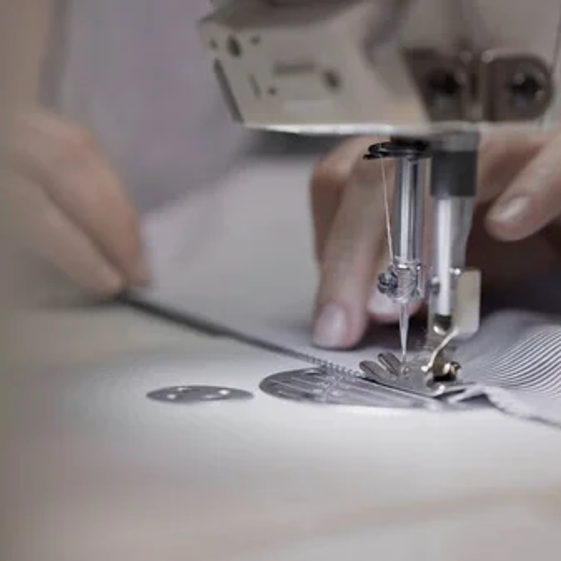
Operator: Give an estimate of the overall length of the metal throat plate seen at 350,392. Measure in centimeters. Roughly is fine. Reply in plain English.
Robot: It measures roughly 5 cm.
